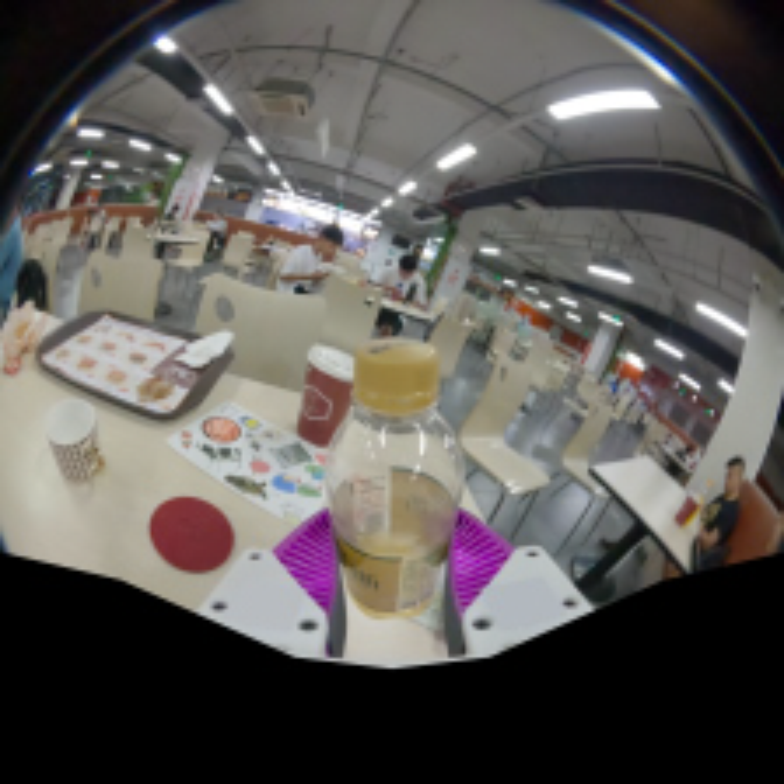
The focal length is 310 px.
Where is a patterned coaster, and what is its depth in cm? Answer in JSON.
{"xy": [194, 533], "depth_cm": 21.9}
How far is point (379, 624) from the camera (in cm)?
21.8
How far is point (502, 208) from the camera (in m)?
5.342
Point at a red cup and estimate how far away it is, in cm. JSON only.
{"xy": [327, 397], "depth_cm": 39.6}
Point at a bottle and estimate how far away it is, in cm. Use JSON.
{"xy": [397, 474], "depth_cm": 9.2}
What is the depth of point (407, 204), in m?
7.146
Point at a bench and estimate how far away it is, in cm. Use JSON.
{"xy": [211, 491], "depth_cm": 27.6}
